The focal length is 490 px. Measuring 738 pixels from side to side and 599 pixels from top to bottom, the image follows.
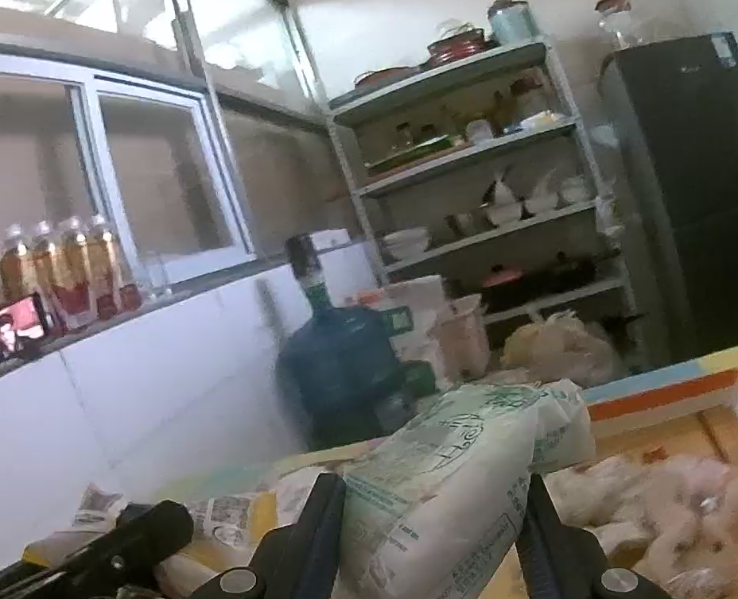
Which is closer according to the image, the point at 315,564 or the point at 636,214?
the point at 315,564

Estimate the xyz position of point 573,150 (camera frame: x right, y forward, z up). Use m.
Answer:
(0.909, 2.039, 0.707)

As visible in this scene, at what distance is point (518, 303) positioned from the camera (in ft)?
6.594

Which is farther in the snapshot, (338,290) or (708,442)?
(338,290)

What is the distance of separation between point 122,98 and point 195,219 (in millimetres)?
391

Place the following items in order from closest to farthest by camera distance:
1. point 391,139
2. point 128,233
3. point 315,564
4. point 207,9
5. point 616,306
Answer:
1. point 315,564
2. point 128,233
3. point 207,9
4. point 616,306
5. point 391,139

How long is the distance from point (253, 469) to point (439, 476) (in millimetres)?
573

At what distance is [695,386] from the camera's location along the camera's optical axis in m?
0.318

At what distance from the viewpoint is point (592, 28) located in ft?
6.432

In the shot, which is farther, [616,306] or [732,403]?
[616,306]

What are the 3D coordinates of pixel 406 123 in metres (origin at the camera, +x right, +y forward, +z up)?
(0.164, 2.289, 0.863)

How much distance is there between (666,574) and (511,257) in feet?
6.924

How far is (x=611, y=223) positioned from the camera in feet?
5.758

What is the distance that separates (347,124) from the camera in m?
2.241

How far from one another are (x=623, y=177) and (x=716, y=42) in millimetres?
811

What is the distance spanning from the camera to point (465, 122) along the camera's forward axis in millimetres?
2213

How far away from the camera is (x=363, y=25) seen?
7.519ft

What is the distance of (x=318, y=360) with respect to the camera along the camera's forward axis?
1141 millimetres

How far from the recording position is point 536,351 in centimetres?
116.7

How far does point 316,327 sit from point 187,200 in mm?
497

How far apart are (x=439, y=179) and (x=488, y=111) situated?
0.414 meters

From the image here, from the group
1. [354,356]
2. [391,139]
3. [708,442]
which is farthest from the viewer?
[391,139]

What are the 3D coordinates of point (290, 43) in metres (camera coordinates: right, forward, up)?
(-0.457, 2.384, 1.392)
